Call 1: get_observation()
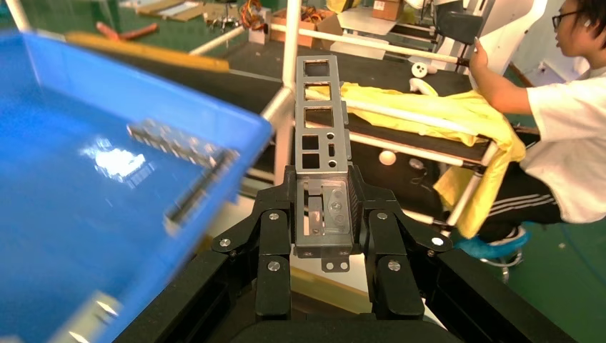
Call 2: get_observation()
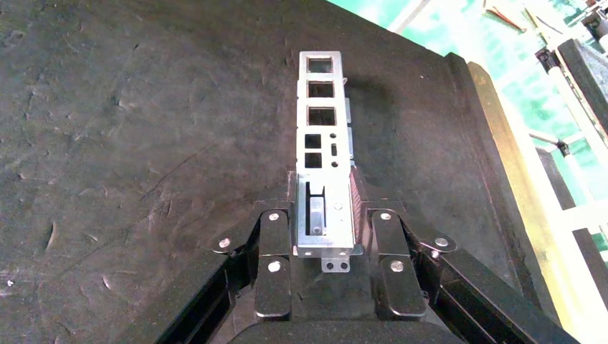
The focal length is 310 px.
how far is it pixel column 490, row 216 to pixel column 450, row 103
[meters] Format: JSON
{"answer_m": 0.105}
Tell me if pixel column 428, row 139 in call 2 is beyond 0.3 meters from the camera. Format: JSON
{"answer": false}
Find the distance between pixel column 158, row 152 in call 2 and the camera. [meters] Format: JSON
{"answer_m": 0.147}
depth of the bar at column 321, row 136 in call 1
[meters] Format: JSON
{"answer_m": 0.170}
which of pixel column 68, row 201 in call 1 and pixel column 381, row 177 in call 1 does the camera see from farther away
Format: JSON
{"answer": "pixel column 381, row 177 in call 1"}
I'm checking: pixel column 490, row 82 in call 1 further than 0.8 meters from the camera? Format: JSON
{"answer": true}
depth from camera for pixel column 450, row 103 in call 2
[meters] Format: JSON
{"answer_m": 0.282}
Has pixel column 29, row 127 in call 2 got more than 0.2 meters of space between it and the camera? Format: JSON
{"answer": false}
